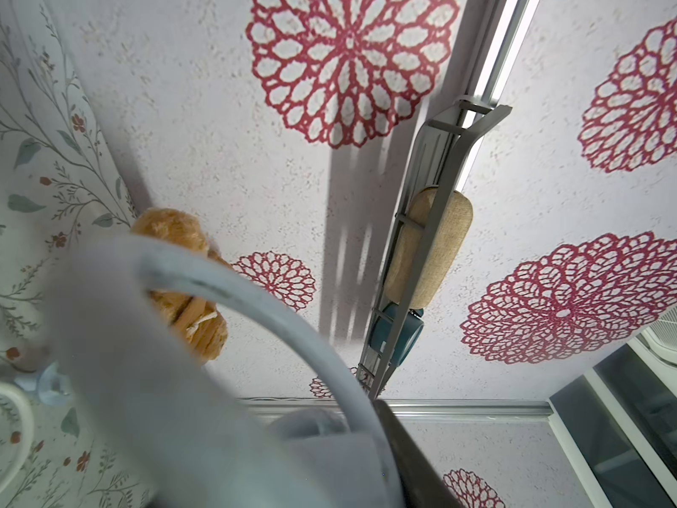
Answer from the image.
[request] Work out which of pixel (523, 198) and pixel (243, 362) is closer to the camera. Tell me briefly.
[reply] Pixel (523, 198).
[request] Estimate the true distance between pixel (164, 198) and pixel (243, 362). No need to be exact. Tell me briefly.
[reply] Close to 438 mm.
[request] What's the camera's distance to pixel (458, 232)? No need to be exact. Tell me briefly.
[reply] Estimated at 300 mm.
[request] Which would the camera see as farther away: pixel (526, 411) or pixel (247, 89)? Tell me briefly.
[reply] The more distant is pixel (526, 411).
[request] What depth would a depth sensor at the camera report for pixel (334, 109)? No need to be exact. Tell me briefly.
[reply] 337 mm from the camera.
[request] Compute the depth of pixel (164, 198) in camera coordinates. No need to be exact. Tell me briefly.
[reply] Roughly 382 mm from the viewpoint.
